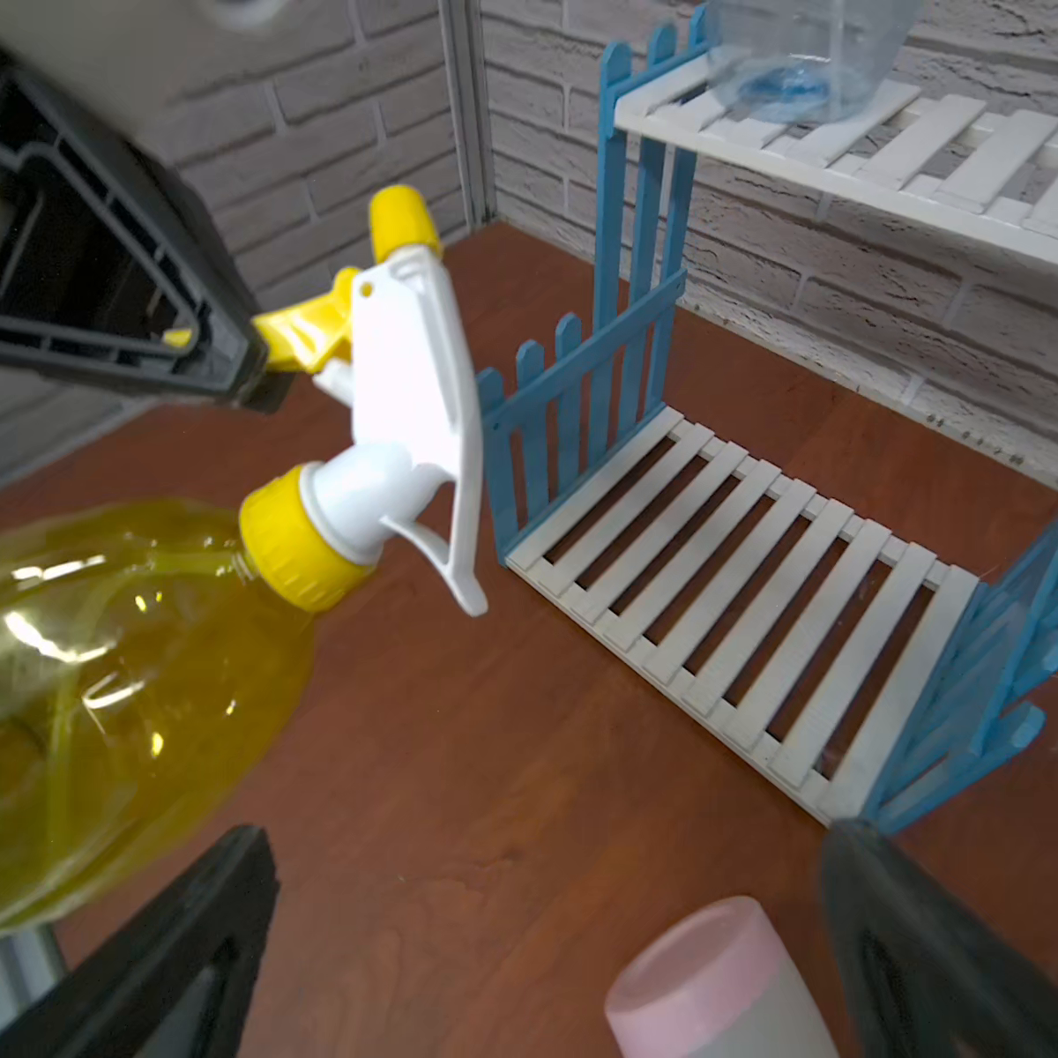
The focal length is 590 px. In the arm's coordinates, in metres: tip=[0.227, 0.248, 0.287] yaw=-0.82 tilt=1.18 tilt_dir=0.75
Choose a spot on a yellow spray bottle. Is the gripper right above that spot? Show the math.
Yellow spray bottle: at (55, 707)
Where the gripper would land: (554, 1007)
Offset right in the image ≈ -0.104 m
Offset up in the image ≈ 0.029 m
Image right, in the arm's axes = (cos(yaw), sin(yaw)) = (cos(-0.82), sin(-0.82)) = (0.682, -0.731)
Image up, in the arm's axes = (-sin(yaw), cos(yaw)) = (0.731, 0.682)
Move = offset right × image right + offset up × image up = -0.104 × (0.682, -0.731) + 0.029 × (0.731, 0.682) = (-0.050, 0.096) m
Goal = tip + move = (0.227, 0.248) + (-0.050, 0.096) = (0.177, 0.344) m
Length of the move = √((-0.050)² + 0.096²) = 0.108 m
Lined up (within 0.02 m)? 0.108 ≥ 0.02, so no
